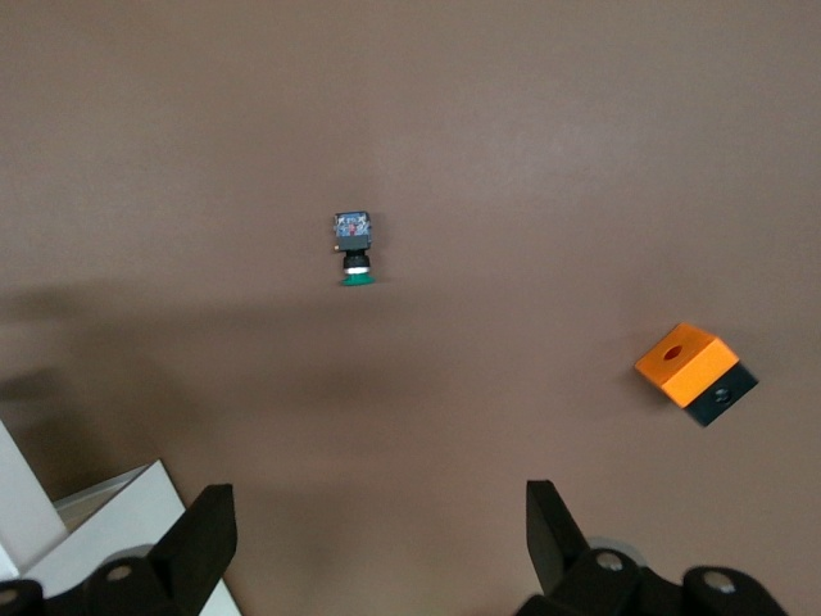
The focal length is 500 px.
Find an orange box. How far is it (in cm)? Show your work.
Location: (692, 372)
Endpoints: (663, 338), (728, 407)
Size in pixels = sqrt((728 - 663)**2 + (407 - 338)**2) = 95 px
Actual size ~ 9.5 cm
Distance = focal length * actual size / size in pixels = 500 * 9.5 / 95 = 50.0 cm
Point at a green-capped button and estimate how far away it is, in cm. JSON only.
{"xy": [354, 245], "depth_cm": 53.6}
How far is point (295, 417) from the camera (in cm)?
60.8
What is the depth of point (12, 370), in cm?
61.6
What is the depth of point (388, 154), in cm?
54.1
